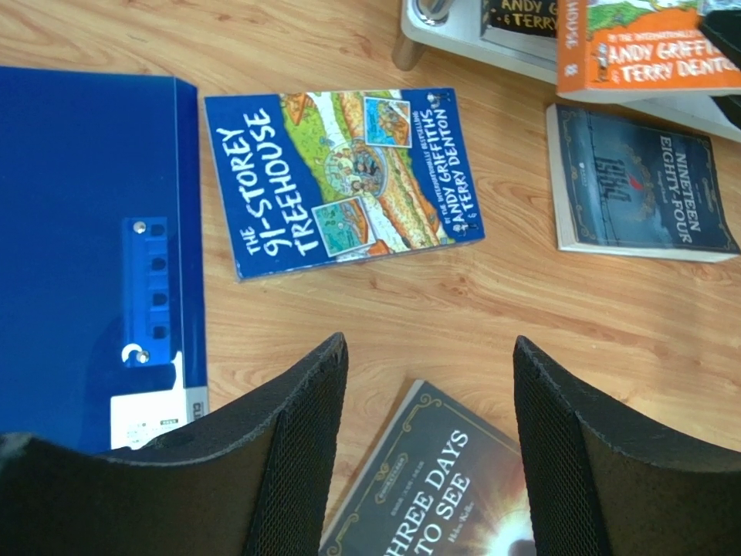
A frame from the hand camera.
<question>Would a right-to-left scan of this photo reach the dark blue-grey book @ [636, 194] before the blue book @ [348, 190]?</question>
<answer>yes</answer>
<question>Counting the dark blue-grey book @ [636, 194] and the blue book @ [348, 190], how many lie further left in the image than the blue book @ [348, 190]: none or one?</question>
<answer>none</answer>
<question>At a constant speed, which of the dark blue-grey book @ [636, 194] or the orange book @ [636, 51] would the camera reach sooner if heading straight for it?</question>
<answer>the orange book</answer>
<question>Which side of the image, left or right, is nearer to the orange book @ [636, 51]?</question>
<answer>right</answer>
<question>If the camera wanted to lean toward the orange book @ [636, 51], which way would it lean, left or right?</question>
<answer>right</answer>
